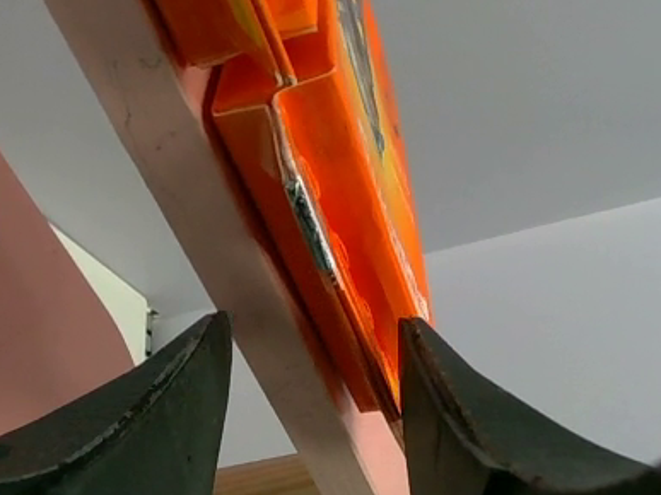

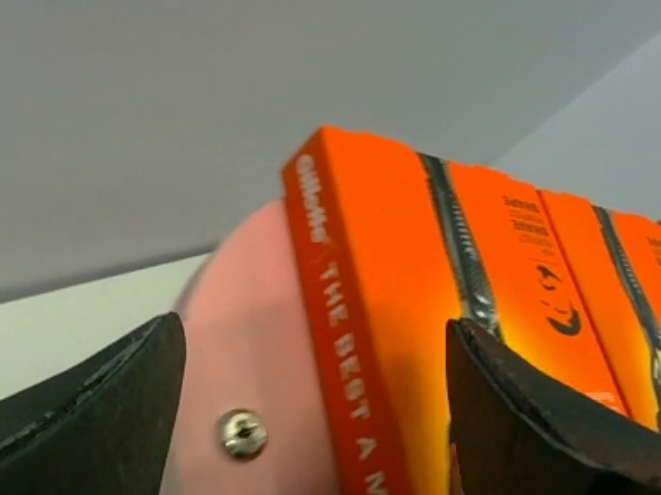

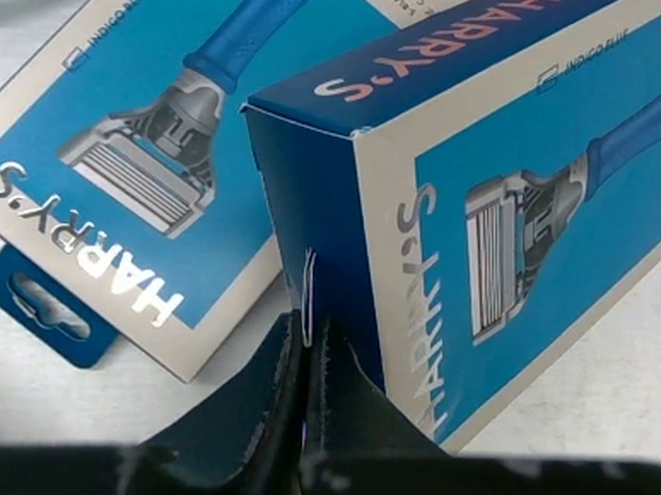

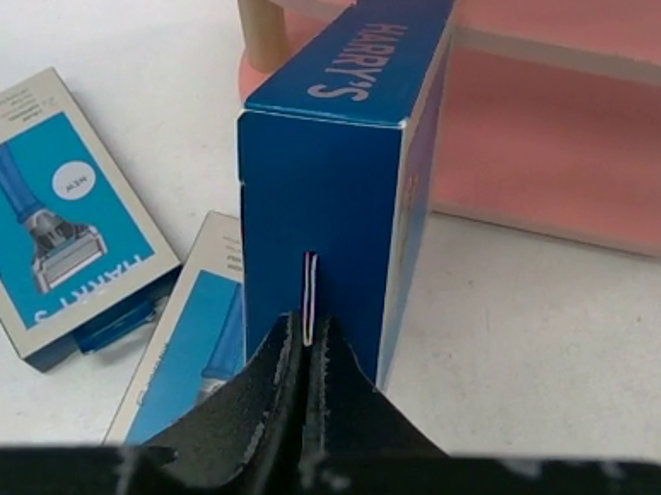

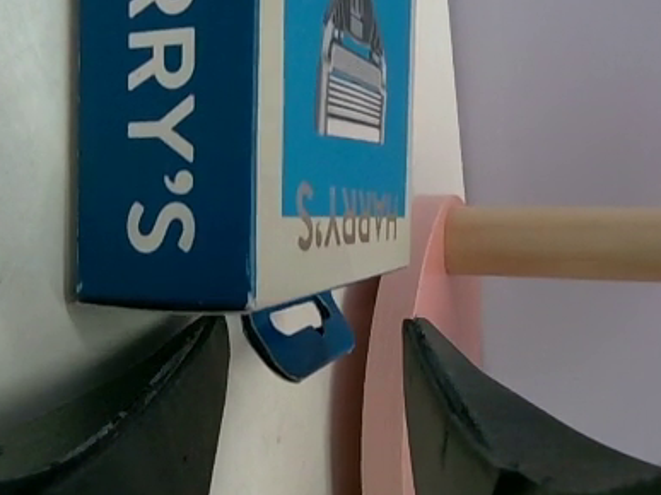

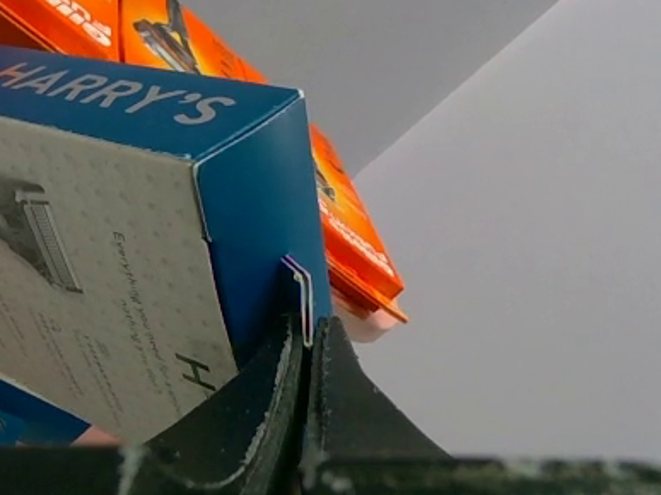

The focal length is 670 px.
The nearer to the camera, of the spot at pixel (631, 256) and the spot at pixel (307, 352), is the spot at pixel (307, 352).
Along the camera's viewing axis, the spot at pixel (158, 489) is 3.9 cm out.
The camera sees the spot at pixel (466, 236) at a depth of 87.3 cm.
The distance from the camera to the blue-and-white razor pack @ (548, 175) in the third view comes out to 16.7 cm.
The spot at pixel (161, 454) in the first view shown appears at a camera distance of 9.2 cm.
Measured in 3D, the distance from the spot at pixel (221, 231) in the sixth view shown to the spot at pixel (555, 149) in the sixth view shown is 78.5 cm.
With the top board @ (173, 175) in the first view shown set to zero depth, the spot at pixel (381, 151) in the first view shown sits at 4.2 cm.
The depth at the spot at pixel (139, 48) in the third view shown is 23.5 cm.
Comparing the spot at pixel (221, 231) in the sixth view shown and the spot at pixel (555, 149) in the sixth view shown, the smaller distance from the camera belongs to the spot at pixel (221, 231) in the sixth view shown.
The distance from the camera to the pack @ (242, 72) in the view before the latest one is 10.4 cm.
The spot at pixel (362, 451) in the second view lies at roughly 16.0 cm from the camera.
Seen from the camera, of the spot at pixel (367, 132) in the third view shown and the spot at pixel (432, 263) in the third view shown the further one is the spot at pixel (432, 263) in the third view shown.
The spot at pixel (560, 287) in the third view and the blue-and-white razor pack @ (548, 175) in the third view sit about 4.1 cm from each other.
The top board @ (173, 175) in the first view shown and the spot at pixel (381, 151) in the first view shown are 6.1 cm apart.
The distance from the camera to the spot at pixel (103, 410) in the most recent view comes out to 18.8 cm.
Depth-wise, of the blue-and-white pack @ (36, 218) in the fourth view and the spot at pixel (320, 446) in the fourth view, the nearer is the spot at pixel (320, 446) in the fourth view.
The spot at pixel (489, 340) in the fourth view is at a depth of 44.5 cm.
